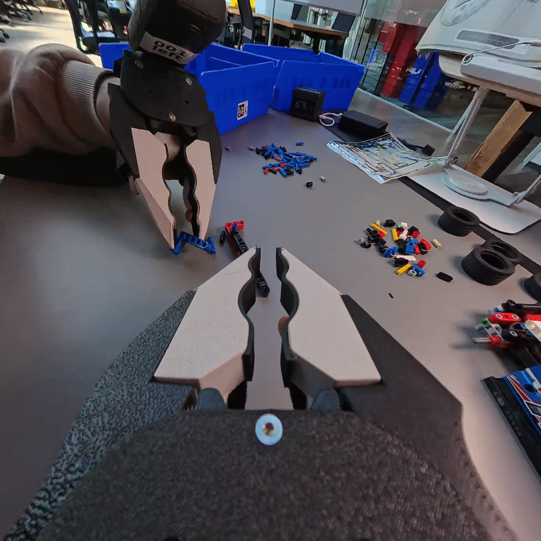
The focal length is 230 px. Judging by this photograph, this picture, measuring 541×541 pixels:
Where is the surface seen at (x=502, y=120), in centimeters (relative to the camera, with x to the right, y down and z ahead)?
(182.6, -117.7, 178.4)

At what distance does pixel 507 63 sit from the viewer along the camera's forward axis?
0.298m

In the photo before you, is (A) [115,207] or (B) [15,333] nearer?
(B) [15,333]

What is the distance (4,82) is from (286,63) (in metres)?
0.511

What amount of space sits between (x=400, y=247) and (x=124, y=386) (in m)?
0.301

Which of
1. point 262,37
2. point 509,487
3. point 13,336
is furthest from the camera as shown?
point 262,37

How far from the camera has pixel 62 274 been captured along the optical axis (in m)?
0.205

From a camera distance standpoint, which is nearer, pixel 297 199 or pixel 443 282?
pixel 443 282

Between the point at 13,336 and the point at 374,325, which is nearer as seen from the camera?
the point at 374,325

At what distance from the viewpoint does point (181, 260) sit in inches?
9.17

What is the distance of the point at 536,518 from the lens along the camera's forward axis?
0.136m

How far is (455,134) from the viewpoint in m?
3.123

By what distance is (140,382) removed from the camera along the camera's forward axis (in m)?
0.062

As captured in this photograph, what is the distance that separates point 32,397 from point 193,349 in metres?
0.157

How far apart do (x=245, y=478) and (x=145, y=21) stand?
0.246 m

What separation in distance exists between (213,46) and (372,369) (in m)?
0.762

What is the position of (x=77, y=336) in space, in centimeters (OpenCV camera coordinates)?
(-14.6, 5.0, 17.2)

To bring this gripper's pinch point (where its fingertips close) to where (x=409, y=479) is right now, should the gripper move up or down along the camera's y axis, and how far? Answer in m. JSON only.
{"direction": "down", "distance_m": 0.054}

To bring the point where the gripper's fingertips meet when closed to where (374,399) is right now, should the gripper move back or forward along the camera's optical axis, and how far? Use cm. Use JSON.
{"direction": "back", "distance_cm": 9.4}

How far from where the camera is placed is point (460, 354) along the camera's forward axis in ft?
0.660

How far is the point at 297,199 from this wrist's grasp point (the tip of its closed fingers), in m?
0.207

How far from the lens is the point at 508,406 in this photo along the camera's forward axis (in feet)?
0.560

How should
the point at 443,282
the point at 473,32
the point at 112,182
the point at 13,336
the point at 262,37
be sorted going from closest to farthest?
the point at 13,336, the point at 443,282, the point at 112,182, the point at 473,32, the point at 262,37

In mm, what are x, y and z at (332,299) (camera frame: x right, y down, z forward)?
(25, 12, 92)

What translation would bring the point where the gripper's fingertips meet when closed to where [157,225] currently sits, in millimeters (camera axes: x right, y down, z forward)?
(-101, -26, 52)

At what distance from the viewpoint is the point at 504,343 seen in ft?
0.640

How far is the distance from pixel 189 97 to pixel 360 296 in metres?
0.251
